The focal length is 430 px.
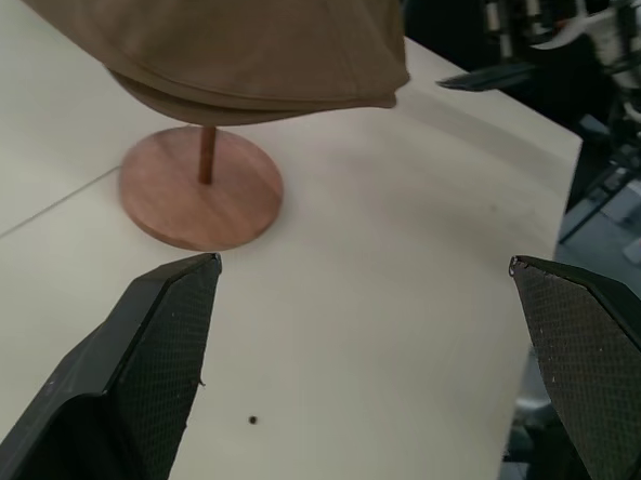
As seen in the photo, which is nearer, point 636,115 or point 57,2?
point 57,2

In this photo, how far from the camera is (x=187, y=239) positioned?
1.074 feet

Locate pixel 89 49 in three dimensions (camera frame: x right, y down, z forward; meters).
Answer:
(-0.092, -0.077, 0.169)

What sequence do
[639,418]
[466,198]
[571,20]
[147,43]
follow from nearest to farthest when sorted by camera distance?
[639,418] < [147,43] < [571,20] < [466,198]

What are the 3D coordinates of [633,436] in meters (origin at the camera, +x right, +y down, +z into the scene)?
(0.047, 0.029, 0.062)

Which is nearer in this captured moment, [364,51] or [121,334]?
[121,334]

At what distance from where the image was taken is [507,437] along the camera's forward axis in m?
0.31

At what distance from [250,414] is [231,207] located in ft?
0.55

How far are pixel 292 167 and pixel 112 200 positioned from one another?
0.17 metres

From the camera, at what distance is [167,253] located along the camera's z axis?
32.5 centimetres

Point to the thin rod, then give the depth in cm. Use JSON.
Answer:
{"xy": [208, 154], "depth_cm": 34.0}

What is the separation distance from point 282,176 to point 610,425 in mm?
363

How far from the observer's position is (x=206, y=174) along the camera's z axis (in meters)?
0.36

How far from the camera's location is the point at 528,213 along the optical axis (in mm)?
491

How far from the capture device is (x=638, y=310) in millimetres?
69

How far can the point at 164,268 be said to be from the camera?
0.09m

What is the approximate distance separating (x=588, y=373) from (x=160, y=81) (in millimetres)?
168

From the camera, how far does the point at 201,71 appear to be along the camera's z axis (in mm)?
167
